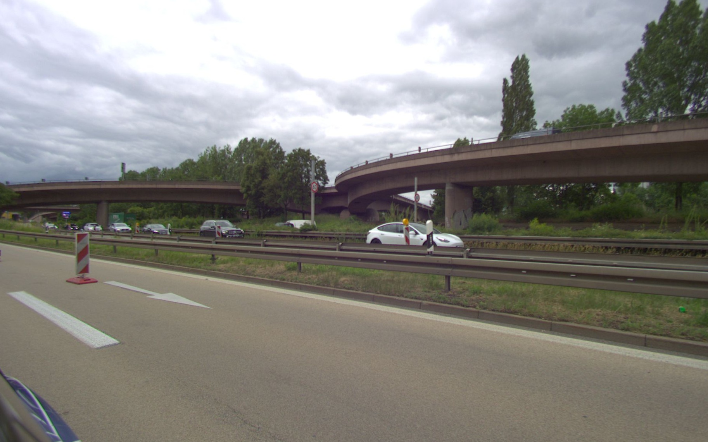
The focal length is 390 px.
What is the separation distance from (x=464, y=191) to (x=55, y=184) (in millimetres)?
67965

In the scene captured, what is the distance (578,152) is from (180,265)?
26911 mm

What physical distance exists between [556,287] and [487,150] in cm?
2715

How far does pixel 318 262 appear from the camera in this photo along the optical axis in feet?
28.9

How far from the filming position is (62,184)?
65.6 metres

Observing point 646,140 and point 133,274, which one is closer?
point 133,274

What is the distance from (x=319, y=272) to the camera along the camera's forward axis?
29.9 ft

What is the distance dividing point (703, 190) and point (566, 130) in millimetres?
16711

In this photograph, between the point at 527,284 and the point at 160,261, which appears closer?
the point at 527,284

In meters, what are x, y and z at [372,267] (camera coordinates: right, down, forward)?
(0.36, 0.89, 7.72)

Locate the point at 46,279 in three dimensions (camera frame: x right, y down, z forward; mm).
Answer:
(-8458, 1552, 10526)

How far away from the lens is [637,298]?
5.82 meters

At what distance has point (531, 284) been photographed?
683 cm

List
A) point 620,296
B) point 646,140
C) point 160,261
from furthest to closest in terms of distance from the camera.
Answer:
point 646,140, point 160,261, point 620,296

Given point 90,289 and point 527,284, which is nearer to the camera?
point 527,284

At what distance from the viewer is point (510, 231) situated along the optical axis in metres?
17.4

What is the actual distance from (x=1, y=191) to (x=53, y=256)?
52.7m

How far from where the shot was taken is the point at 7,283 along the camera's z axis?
32.2ft

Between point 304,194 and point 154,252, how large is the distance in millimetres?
40987

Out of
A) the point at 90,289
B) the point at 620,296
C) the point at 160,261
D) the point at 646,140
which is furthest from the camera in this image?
the point at 646,140

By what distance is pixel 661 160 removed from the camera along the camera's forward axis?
2495 cm

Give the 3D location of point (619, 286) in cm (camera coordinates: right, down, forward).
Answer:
(348, 83, 513)

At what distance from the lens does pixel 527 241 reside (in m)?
16.4
